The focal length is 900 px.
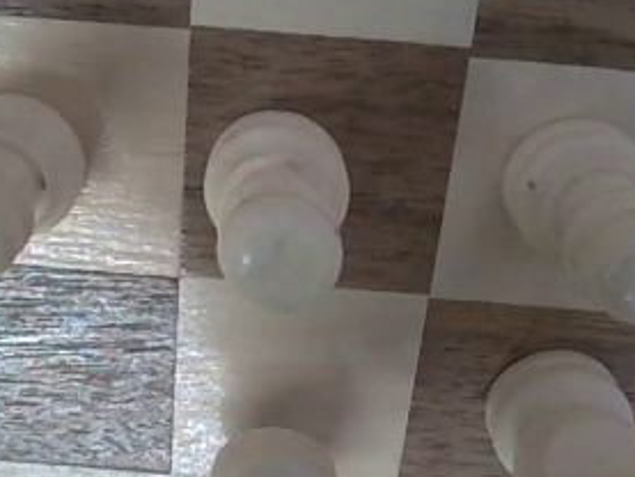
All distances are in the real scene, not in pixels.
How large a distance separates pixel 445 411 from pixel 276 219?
50mm

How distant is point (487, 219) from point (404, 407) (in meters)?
0.027

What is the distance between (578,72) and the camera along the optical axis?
0.331ft

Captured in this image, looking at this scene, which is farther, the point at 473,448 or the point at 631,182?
the point at 473,448

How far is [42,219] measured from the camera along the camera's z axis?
9.4 centimetres

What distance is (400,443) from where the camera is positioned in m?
0.119

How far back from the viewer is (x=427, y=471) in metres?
0.121

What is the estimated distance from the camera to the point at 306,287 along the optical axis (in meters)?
0.081

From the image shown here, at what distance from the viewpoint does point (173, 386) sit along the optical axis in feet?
0.376

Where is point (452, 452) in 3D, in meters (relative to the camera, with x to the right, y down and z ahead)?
(0.018, 0.029, 0.120)

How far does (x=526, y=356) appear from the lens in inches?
4.51

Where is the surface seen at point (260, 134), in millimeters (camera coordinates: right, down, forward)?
(-6, -11, 95)

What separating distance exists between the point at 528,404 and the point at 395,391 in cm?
1.7

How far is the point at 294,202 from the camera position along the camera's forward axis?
8.0 cm

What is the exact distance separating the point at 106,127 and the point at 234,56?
0.017 metres

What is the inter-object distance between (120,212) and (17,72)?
2.0cm

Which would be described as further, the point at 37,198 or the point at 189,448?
the point at 189,448

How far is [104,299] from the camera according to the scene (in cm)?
10.9

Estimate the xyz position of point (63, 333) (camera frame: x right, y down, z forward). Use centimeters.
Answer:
(-3.2, 1.2, 11.1)
